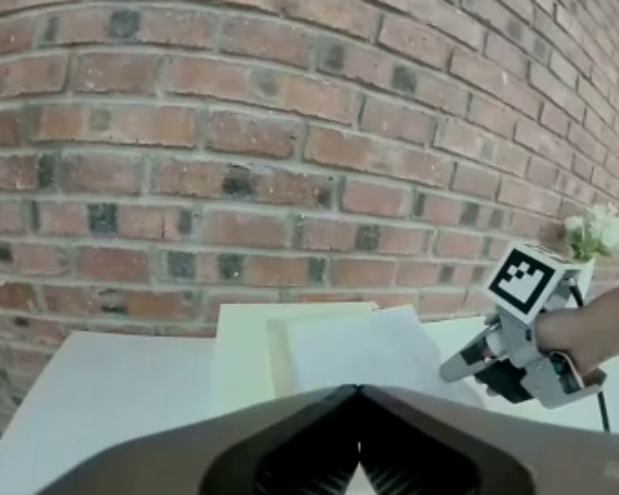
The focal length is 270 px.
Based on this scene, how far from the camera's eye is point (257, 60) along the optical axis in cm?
29.9

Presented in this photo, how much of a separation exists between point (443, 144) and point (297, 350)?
367 millimetres

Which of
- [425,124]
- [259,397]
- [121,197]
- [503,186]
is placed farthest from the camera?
[503,186]

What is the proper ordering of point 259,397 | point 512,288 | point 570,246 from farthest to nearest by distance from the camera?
point 570,246 → point 259,397 → point 512,288

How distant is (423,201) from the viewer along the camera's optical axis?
405mm

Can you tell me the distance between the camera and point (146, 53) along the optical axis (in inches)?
10.69

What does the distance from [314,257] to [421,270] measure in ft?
0.64

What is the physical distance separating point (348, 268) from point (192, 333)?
0.26 m

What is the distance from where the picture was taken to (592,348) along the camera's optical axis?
0.17m

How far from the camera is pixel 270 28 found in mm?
288

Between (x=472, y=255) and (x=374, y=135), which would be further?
(x=472, y=255)

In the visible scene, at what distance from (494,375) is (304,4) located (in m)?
0.50

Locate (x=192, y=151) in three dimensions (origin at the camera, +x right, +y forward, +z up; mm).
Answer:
(-144, 322, 115)

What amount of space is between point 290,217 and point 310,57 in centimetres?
20.8

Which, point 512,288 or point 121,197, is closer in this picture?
point 512,288

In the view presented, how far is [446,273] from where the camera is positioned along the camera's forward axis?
46.5cm

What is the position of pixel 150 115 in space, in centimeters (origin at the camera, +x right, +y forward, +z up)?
(-19.2, 29.7, 15.4)

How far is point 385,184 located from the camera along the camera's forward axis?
1.259 feet

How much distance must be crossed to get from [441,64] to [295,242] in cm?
34.3

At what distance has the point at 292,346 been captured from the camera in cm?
33.2

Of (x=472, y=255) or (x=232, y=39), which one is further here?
(x=472, y=255)

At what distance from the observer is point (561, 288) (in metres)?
0.20

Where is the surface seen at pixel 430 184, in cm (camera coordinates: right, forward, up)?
(18.7, 39.7, 10.1)
